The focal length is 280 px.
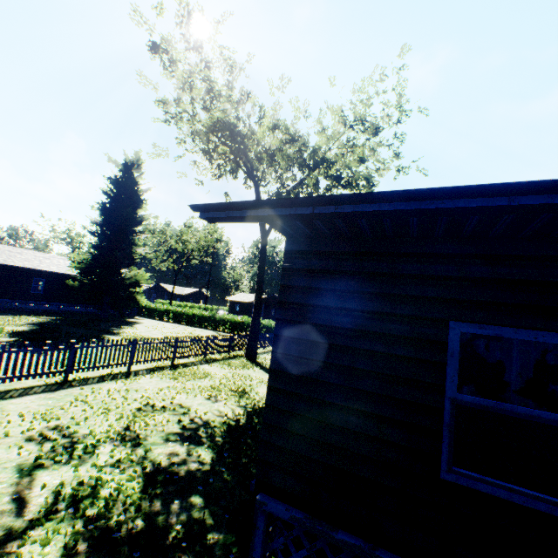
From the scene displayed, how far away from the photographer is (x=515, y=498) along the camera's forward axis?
8.45 feet

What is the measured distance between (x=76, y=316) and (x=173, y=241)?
3264cm

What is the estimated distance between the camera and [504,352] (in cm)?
1062

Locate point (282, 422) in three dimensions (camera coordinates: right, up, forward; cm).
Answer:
(5, -187, 364)

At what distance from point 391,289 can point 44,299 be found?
38340 mm

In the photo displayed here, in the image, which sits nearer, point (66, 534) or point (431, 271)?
point (431, 271)

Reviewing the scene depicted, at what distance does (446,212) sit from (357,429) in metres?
2.54

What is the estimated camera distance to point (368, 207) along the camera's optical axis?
2.35m

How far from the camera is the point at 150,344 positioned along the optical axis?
13258 mm

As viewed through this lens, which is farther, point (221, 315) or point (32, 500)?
point (221, 315)

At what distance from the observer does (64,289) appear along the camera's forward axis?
106 feet

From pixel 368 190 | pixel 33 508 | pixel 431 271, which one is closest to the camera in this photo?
pixel 431 271

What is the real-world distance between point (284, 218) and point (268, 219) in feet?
0.64

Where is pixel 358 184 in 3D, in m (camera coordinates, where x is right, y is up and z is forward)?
(4.96, 5.88, 17.34)

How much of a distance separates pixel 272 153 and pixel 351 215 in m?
21.8

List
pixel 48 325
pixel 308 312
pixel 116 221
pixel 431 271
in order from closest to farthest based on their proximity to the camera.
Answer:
1. pixel 431 271
2. pixel 308 312
3. pixel 48 325
4. pixel 116 221

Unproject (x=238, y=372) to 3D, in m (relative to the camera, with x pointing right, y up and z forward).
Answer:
(-2.09, -4.82, 14.36)

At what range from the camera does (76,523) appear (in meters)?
4.04

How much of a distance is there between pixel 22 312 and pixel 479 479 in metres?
37.2

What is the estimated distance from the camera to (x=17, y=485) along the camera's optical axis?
4672mm

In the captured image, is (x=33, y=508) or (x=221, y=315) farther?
(x=221, y=315)

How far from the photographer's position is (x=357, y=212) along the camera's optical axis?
7.92 ft

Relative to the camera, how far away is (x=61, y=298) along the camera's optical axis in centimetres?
3197
